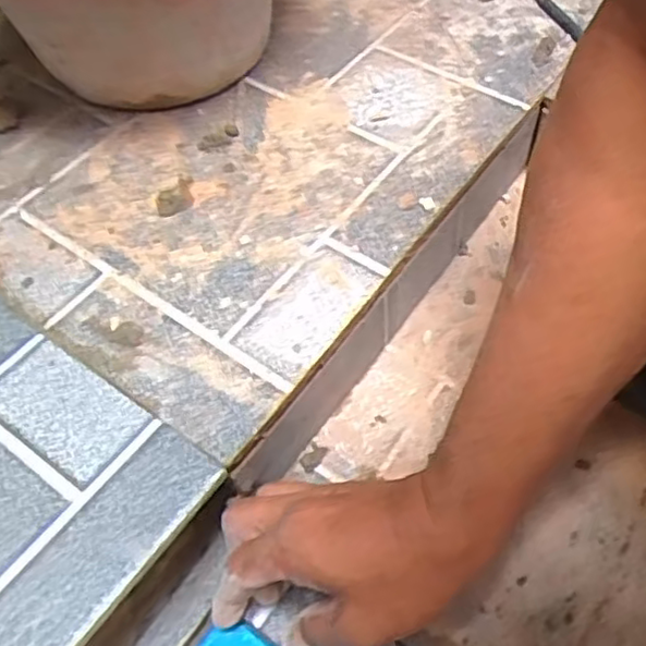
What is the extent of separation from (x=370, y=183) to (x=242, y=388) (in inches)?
7.03

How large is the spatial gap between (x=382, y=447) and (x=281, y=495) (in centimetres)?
9.2

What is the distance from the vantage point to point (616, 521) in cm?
44.3

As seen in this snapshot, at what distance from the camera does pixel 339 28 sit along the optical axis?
61.4 cm

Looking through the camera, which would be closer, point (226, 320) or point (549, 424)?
point (549, 424)

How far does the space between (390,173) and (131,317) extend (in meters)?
0.205

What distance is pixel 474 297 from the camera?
1.761 feet

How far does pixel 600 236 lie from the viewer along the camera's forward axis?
290 millimetres

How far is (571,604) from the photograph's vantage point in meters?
0.423

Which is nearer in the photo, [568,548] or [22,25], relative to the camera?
[568,548]

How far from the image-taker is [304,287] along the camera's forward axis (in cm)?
45.8

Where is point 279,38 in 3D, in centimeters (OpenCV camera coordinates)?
(-3.9, -25.3, 60.2)

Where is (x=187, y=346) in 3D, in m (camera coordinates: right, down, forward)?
(-0.081, 0.013, 0.443)

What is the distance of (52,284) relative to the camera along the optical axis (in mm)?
479

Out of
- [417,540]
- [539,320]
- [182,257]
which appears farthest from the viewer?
[182,257]

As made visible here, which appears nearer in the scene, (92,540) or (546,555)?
(92,540)

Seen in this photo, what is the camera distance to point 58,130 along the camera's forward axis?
1.852ft

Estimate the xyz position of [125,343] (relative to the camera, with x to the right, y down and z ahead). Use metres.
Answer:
(-0.119, 0.011, 0.449)

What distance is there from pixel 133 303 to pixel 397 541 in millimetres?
225

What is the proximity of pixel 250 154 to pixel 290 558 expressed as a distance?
0.965ft

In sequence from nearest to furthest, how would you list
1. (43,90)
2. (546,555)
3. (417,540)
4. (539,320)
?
(539,320) < (417,540) < (546,555) < (43,90)

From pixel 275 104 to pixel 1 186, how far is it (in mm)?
212

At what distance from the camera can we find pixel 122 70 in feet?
1.703
